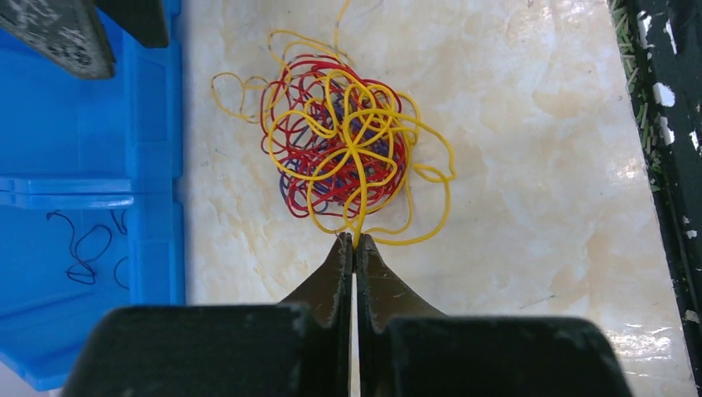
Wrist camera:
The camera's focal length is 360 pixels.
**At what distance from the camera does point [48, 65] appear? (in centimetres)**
About 41 centimetres

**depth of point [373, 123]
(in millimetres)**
About 194 millimetres

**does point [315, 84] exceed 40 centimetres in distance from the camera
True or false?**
False

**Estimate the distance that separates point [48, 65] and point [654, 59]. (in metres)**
About 0.56 metres

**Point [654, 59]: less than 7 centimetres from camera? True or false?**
False

